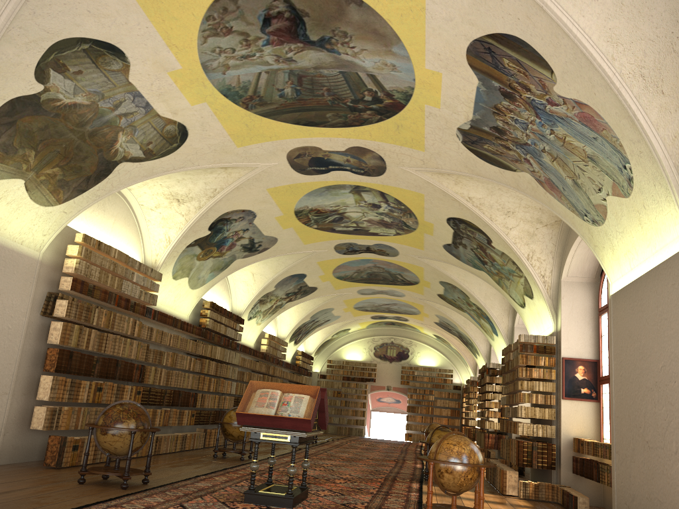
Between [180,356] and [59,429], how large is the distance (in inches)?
230

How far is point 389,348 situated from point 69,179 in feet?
102

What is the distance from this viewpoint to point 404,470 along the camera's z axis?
1765cm

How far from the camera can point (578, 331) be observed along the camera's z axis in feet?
47.2

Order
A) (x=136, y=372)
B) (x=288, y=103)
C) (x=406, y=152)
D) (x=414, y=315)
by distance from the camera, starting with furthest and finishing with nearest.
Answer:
1. (x=414, y=315)
2. (x=136, y=372)
3. (x=406, y=152)
4. (x=288, y=103)

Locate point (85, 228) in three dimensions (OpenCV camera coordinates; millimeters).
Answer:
(-5920, -868, 13687)

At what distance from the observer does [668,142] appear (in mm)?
7371

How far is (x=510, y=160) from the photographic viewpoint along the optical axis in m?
11.1

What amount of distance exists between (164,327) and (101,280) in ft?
15.7

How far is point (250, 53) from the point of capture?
10160mm

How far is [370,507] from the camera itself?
10.2 m

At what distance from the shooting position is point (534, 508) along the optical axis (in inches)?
476

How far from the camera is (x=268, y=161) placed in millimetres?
14304

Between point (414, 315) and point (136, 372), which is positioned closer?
point (136, 372)

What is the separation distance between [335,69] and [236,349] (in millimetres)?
14829

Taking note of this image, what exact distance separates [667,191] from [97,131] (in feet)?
31.5

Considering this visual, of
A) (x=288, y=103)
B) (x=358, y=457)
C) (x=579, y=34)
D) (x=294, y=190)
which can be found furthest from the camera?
(x=358, y=457)

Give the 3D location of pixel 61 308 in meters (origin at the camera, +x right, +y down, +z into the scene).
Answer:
(-5.77, 0.88, 12.21)

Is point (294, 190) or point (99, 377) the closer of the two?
point (99, 377)

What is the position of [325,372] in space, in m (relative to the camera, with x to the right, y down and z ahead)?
(-0.94, 7.32, 40.65)

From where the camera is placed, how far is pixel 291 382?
116 ft

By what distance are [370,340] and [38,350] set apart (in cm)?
2994

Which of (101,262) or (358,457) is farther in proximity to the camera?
(358,457)
